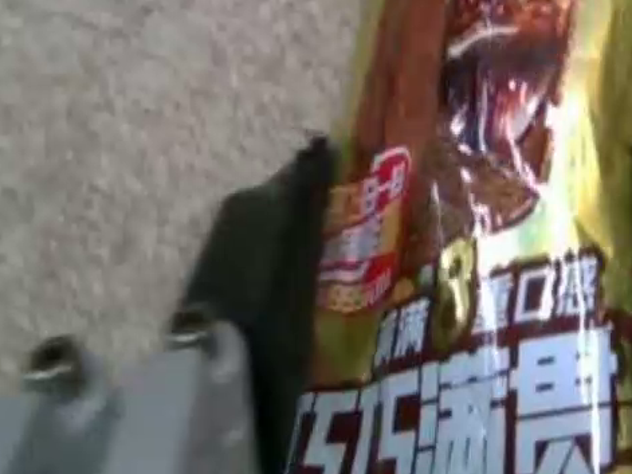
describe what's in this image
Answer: A blurry close-up of a shiny gold, brown and red snack package with large white Chinese characters, next to a black and grey gripper part over a speckled beige surface.
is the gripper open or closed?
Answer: Can't tell from this view, since only one gripper finger is clearly visible.
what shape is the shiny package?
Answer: long and roughly rectangular
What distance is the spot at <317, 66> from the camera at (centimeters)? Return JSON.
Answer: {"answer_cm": 14.2}
